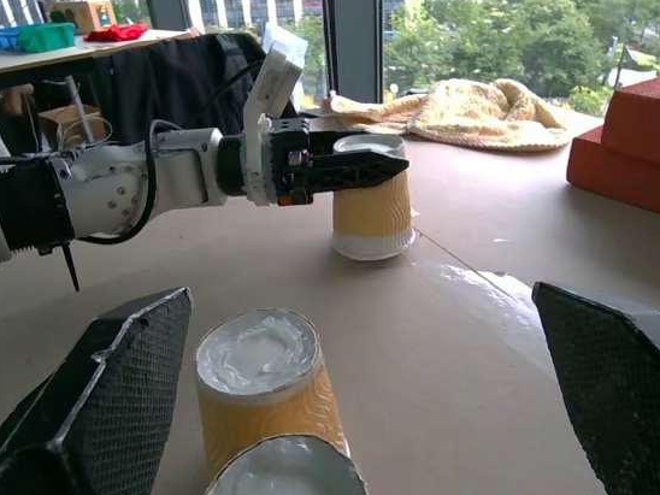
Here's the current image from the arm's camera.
Need depth of the surface at (602,458) from the camera. I need it in mm. A rough figure will do.
77
Of the surface at (484,87) and the surface at (471,320), which lies nearer to the camera?
surface at (471,320)
quick q: the surface at (461,123) farther from cam than the surface at (484,301)?
yes
